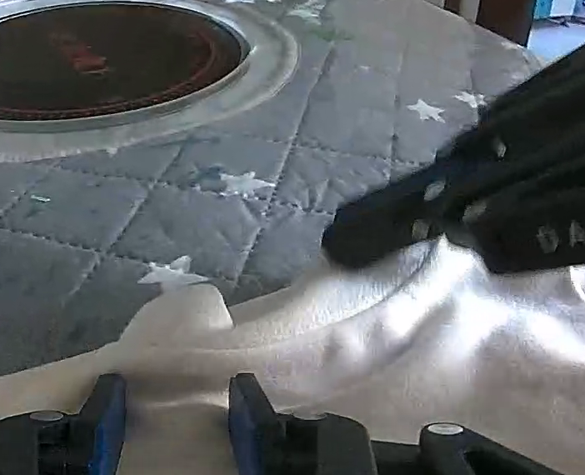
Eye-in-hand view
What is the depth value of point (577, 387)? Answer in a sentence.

Its depth is about 18.1 centimeters.

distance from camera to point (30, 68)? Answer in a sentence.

The depth is 37.8 centimeters.

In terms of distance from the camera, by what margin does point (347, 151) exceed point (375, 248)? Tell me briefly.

Approximately 13.2 centimeters.

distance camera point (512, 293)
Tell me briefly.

Estimated at 21.2 centimeters.

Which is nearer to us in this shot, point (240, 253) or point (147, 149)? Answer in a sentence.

Point (240, 253) is nearer the lens.

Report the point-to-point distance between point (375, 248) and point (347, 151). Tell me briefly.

Close to 14.0 centimeters.

